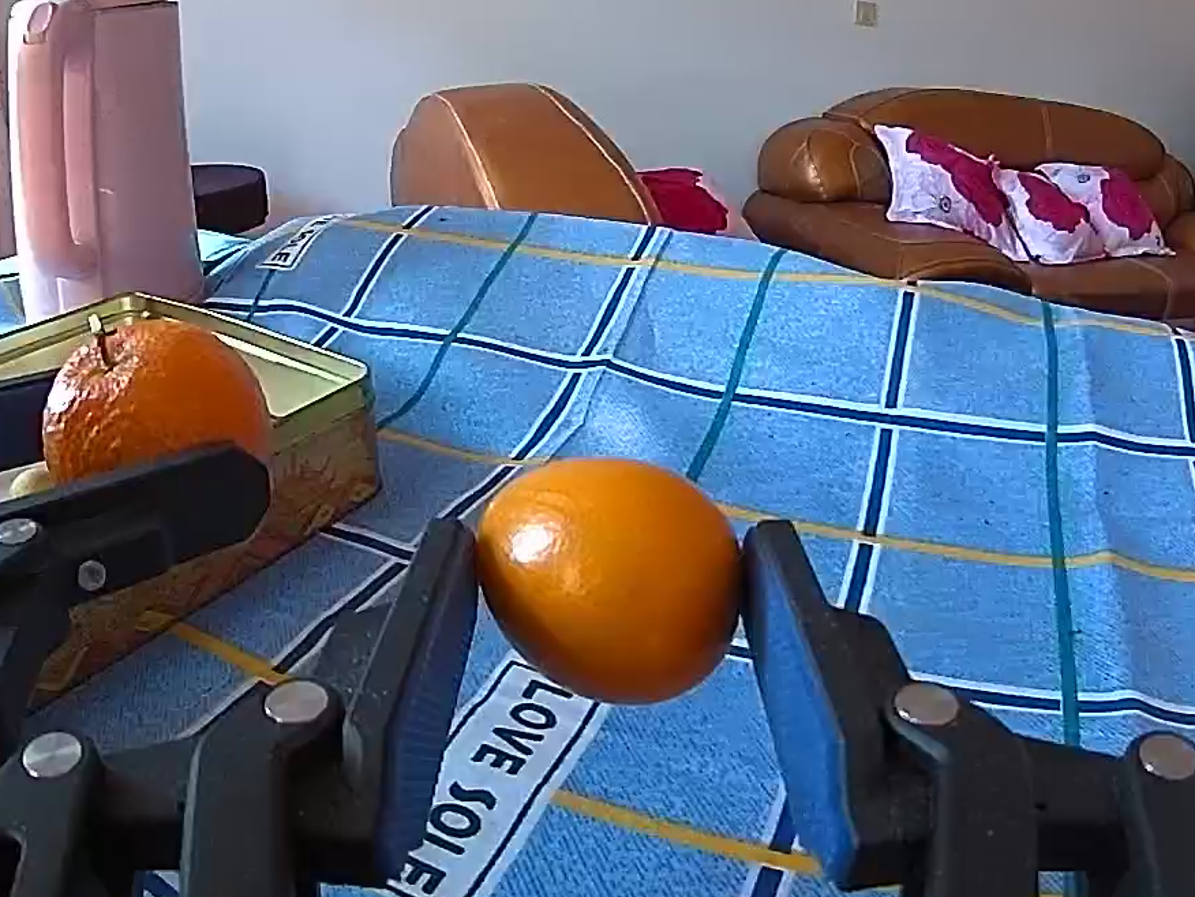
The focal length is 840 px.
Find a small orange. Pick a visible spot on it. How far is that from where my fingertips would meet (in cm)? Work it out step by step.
Where the fingertips would meet: pixel (610, 555), depth ≈ 12.9 cm
Small orange: pixel (611, 571), depth ≈ 10.4 cm
Forward = object depth - fingertip depth = 10.4 - 12.9 = -2.5 cm
Right of the fingertips ≈ 0.0 cm
Down from the fingertips ≈ -0.5 cm
Distance = √(forward² + right² + down²) = √((-2.5)² + 0.0² + (-0.5)²) = 2.5 cm
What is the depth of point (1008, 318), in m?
0.392
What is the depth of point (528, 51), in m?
2.519
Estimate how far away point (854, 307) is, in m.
0.408
